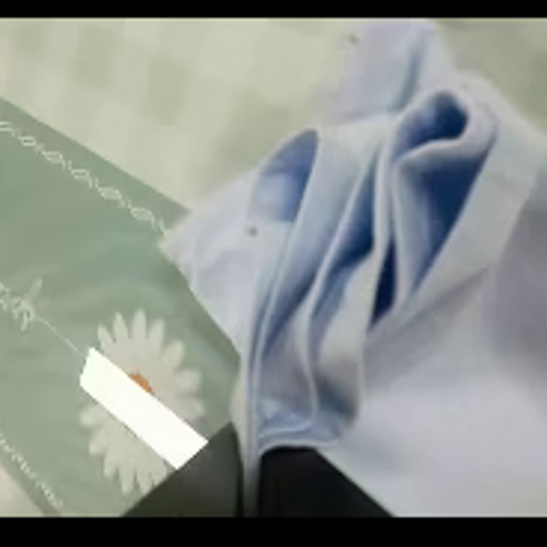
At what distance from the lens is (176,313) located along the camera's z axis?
17.37 inches

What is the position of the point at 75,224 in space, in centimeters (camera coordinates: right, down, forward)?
(-14.8, -3.7, 50.7)

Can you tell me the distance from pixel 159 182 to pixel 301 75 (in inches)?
4.96

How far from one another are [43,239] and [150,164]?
130 mm

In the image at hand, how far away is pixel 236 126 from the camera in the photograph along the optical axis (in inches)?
16.28

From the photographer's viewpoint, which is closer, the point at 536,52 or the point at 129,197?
the point at 536,52

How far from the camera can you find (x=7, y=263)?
1.833ft

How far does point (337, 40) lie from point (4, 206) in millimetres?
331

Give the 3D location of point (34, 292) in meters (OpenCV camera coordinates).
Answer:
(-0.190, 0.015, 0.535)

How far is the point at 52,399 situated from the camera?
0.52 metres

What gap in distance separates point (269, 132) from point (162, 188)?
9.4cm

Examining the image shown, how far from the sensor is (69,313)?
0.51 meters

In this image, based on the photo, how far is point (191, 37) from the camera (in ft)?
1.44

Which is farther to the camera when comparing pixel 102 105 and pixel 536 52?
pixel 102 105

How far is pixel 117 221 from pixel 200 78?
11.6 cm

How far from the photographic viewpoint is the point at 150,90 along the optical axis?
0.46 m

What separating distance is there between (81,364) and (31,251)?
0.11 meters

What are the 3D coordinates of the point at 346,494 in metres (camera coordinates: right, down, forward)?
(0.015, 0.046, 0.140)

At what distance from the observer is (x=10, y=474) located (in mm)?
551

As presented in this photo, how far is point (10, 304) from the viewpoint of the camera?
0.56 metres

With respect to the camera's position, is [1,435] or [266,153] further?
[1,435]
